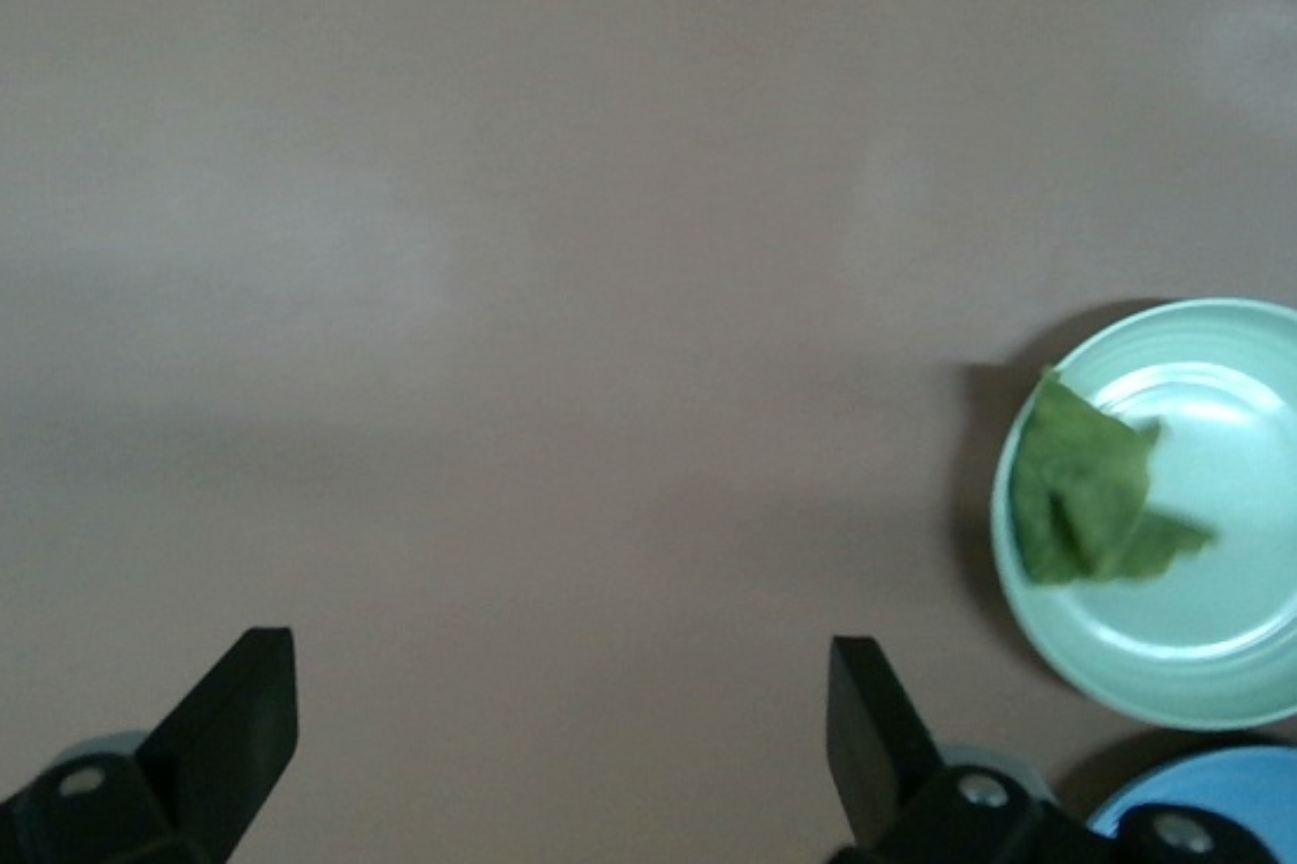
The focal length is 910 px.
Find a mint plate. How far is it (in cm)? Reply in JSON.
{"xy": [1270, 633], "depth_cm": 43.2}
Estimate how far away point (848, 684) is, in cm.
13.5
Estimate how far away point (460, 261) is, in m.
0.446
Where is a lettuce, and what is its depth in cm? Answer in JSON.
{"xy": [1089, 495], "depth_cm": 40.8}
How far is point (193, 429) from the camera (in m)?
0.452
